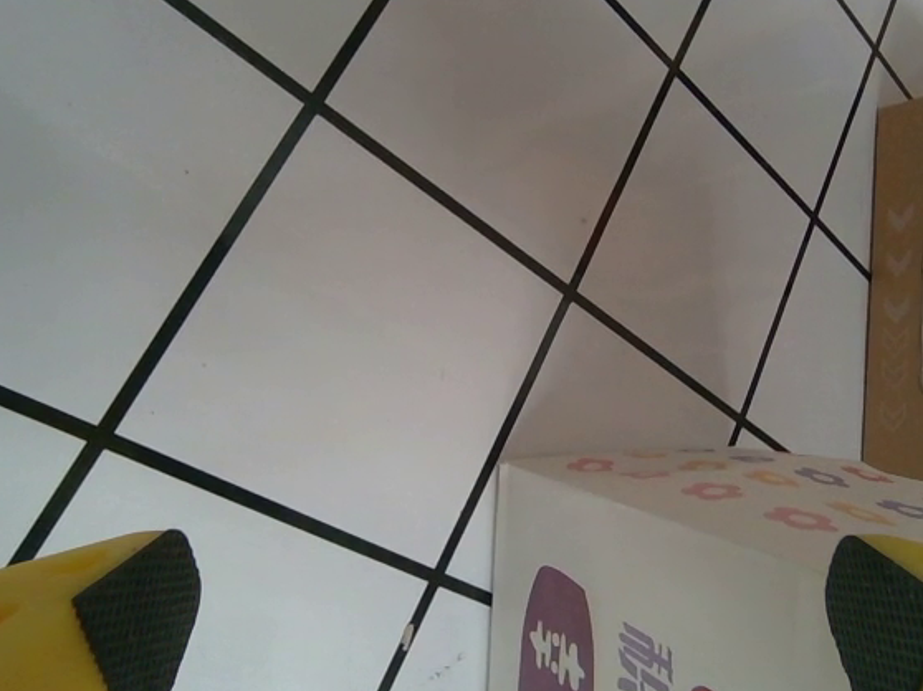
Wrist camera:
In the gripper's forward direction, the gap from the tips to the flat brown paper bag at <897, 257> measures 21.7 cm.
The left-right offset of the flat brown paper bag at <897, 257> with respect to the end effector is 18.1 cm to the right.
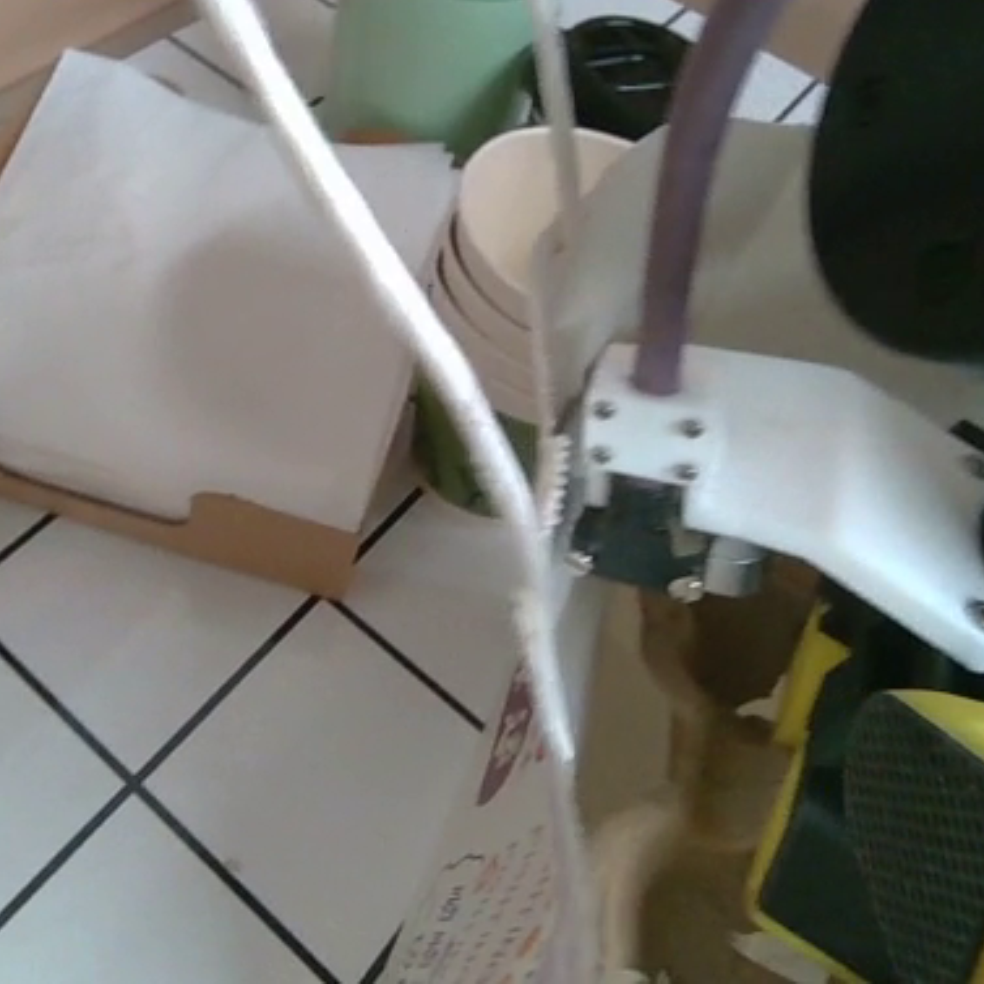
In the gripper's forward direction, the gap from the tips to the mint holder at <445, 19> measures 39.8 cm.
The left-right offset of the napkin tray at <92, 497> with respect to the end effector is 10.5 cm to the left.
